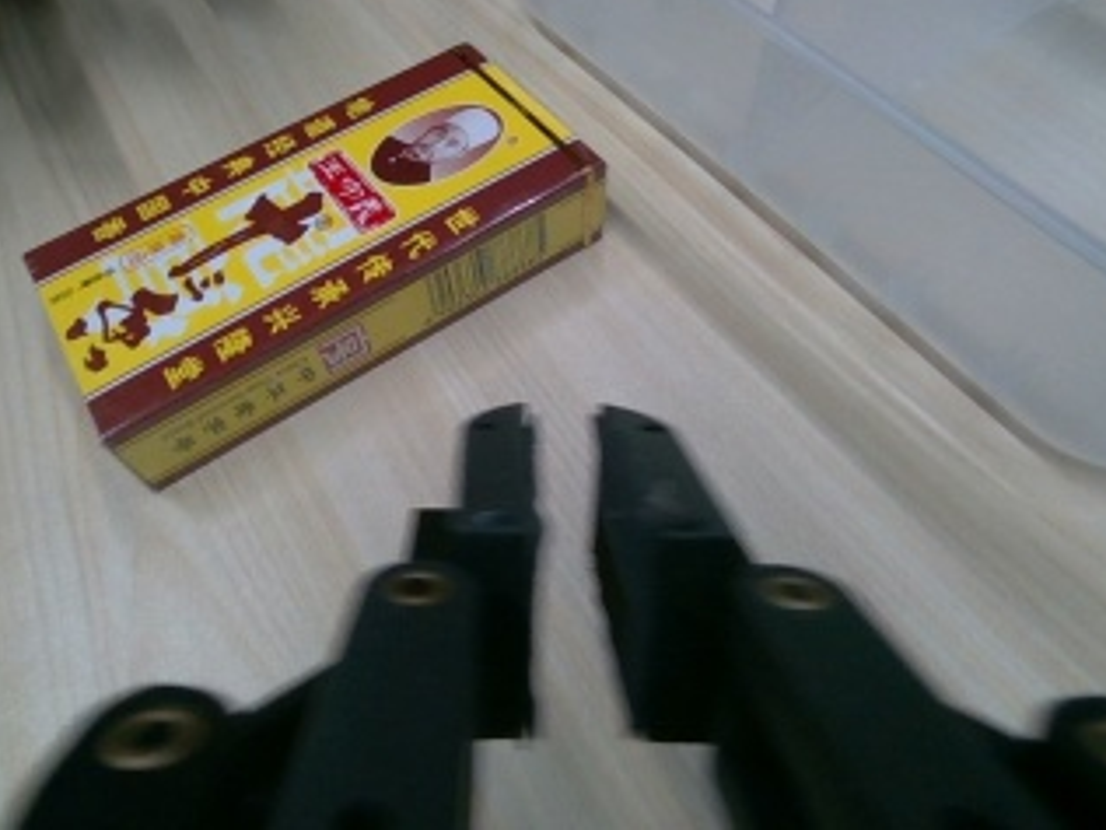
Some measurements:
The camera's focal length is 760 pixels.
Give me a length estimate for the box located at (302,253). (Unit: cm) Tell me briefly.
It measures roughly 11.8 centimetres.

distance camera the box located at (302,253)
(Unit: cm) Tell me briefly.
Roughly 16.3 centimetres.

